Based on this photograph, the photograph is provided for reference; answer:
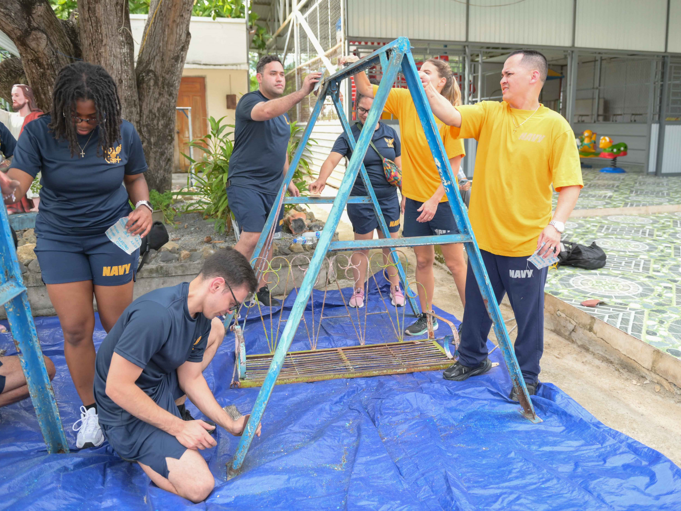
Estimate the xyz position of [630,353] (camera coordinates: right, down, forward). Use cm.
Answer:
(180, 61, 340)

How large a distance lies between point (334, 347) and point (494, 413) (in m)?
1.24

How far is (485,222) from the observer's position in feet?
9.28

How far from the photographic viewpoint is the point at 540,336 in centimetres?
285

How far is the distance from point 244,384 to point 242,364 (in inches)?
4.9

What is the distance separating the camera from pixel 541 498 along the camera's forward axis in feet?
6.93

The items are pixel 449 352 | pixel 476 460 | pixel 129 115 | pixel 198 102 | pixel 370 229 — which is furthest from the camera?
pixel 198 102

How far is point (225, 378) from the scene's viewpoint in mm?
3199

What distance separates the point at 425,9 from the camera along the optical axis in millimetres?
8484

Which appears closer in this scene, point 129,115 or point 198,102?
point 129,115

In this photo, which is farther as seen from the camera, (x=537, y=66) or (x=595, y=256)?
(x=595, y=256)

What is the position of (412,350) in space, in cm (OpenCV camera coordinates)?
(47, 62, 354)

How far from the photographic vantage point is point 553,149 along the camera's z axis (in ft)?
8.50

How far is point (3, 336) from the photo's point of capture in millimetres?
3736

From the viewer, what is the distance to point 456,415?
2.72 m

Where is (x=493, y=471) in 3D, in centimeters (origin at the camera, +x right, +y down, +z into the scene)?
(64, 91, 227)

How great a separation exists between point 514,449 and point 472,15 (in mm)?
8044

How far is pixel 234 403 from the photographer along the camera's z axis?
2.93 metres

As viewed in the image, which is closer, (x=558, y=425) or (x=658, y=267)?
(x=558, y=425)

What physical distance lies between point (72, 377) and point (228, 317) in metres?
1.13

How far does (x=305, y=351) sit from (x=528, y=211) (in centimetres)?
165

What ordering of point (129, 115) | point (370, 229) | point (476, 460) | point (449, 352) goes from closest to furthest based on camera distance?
point (476, 460)
point (449, 352)
point (370, 229)
point (129, 115)

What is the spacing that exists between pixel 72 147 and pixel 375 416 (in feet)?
6.30
